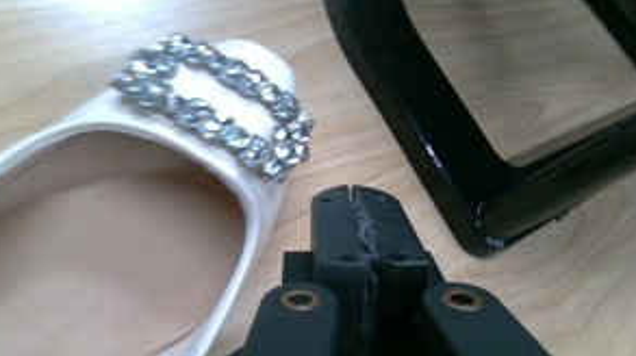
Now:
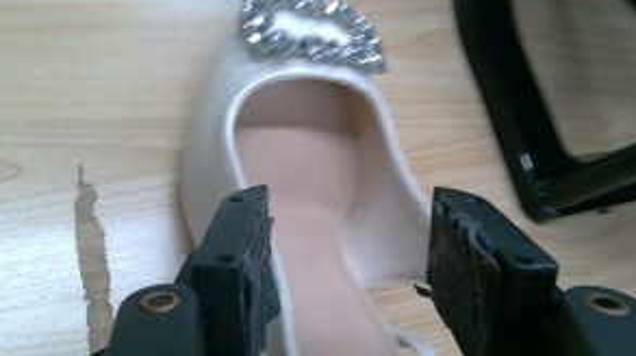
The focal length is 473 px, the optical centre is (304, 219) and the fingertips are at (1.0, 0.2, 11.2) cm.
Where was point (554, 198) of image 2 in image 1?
[496, 227]
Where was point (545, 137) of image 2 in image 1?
[470, 149]
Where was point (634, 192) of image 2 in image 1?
[591, 184]
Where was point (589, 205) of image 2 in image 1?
[541, 223]
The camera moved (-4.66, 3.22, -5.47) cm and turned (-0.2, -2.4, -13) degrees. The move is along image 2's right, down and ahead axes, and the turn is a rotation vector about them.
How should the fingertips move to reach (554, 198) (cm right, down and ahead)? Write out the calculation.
Same point in image 1: (496, 227)
Lens distortion: small
Without the rotation = (496, 227) rotated by (0.2, 2.4, 13) degrees = (513, 272)
Disparity in y = 272 - 198 = 74 px
Pixels from centre = 272 - 219 = 53 px
Depth = (focal length × move down - pixels from centre × move ahead) / disparity = (473 × 3.22 - 53 × (-5.47)) / 74 = (1523.06 - (-289.91)) / 74 = 1812.97 / 74 = 24.5 cm
Right of the camera ≈ 13.1 cm
Down from the camera ≈ -1.1 cm
From the fingertips = (right, down, depth) - fingertips = (13.1, -1.1, 24.5) - (1.0, 0.2, 11.2) = (12.1, -1.3, 13.3) cm
Would the fingertips close on that exact spot? no
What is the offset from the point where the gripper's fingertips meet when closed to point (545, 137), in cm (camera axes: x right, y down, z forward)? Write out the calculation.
Same point in image 1: (470, 149)
Lens distortion: small
Without the rotation = (470, 149) rotated by (0.2, 2.4, 13) degrees = (504, 188)
Disparity in y = 188 - 137 = 51 px
Pixels from centre = 188 - 219 = -31 px
Depth = (focal length × move down - pixels from centre × move ahead) / disparity = (473 × 3.22 - (-31) × (-5.47)) / 51 = (1523.06 - 169.57) / 51 = 1353.49 / 51 = 26.5 cm
Right of the camera = (x - centre x) × depth / focal length = (545 - 304) × 26.5 / 473 = 13.5 cm
Down from the camera = (y - centre y) × depth / focal length = (137 - 219) × 26.5 / 473 = -4.6 cm
From the fingertips = (right, down, depth) - fingertips = (13.5, -4.6, 26.5) - (1.0, 0.2, 11.2) = (12.5, -4.8, 15.3) cm
Would the fingertips close on that exact spot? no
